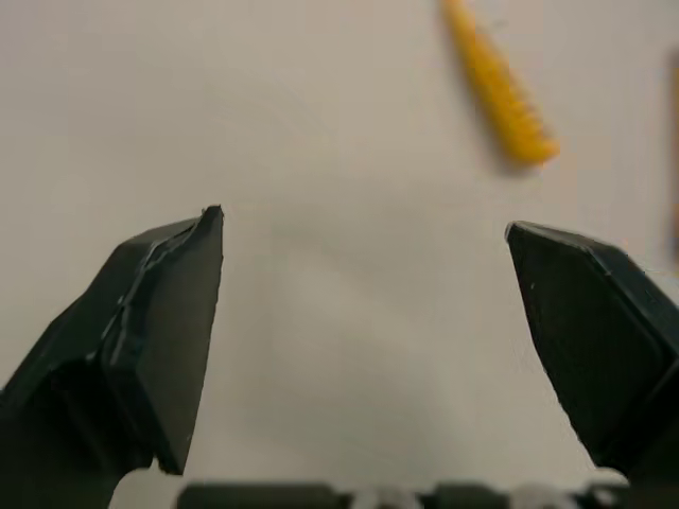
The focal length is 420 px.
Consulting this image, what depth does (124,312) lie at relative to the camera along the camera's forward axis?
0.058m

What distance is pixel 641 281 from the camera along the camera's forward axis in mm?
64

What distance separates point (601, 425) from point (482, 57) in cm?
17.1

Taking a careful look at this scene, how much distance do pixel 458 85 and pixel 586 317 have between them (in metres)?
0.142

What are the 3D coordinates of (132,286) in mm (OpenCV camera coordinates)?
(-30, 5, 60)

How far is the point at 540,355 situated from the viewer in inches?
3.33

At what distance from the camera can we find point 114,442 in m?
0.060

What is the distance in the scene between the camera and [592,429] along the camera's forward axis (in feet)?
0.224

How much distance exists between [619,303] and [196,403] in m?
0.073

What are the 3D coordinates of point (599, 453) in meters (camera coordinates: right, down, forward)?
(0.042, 0.032, 0.066)

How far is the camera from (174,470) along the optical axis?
0.218ft

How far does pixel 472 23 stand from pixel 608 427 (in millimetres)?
200

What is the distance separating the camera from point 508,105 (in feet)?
0.568

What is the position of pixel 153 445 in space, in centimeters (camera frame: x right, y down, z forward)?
(-2.8, 2.9, 6.2)

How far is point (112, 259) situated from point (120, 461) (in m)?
0.031

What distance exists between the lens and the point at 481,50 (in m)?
0.192

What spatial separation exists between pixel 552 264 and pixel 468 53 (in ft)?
0.488

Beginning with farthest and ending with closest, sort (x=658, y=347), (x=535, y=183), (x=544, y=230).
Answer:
1. (x=535, y=183)
2. (x=544, y=230)
3. (x=658, y=347)

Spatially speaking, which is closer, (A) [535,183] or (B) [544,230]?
(B) [544,230]

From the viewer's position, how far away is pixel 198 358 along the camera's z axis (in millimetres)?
78

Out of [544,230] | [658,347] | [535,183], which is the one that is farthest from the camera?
[535,183]
